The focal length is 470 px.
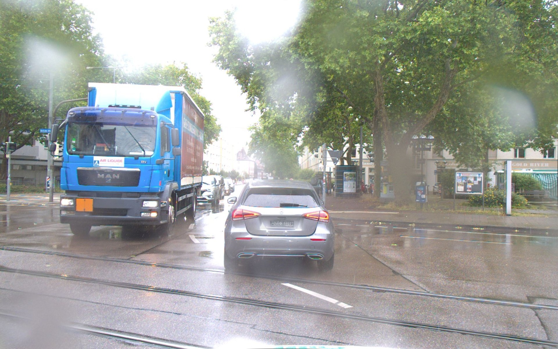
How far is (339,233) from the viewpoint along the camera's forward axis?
6924 millimetres

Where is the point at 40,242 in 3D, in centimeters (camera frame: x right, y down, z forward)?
(-532, 147, 1026)

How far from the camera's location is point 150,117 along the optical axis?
1091 cm

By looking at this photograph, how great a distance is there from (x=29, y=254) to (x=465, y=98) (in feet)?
99.0

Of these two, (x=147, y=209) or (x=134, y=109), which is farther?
(x=134, y=109)

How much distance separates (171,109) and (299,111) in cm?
3790

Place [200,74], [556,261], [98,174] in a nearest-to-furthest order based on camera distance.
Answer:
[556,261], [98,174], [200,74]

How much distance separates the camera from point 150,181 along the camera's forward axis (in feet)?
35.3

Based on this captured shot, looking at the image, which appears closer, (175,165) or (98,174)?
(98,174)

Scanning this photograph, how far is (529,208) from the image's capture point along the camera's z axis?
25710 mm

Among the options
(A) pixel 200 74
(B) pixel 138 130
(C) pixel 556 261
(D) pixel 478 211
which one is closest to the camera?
(C) pixel 556 261

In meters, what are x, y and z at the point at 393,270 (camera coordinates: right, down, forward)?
(1.87, 1.59, 7.96)

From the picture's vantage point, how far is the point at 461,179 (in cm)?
2411

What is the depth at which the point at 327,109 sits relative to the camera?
43665mm

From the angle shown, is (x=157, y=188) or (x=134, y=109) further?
(x=134, y=109)

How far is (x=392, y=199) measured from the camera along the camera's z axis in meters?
31.4

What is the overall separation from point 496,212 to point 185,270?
19.1 m

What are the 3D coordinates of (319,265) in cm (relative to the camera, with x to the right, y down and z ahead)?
(52, 131, 684)

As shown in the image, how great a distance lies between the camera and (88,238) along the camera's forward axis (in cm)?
1062

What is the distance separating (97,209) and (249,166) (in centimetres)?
532

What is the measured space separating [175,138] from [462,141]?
78.6 feet

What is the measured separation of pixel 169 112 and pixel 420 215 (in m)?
13.1

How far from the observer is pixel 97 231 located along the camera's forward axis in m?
10.5
